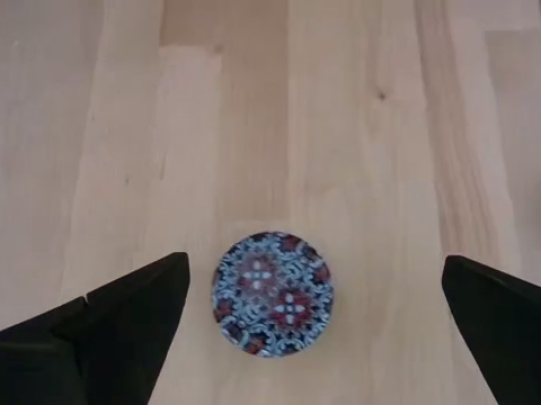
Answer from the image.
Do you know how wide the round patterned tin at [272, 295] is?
60 mm
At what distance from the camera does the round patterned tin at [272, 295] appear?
181 mm
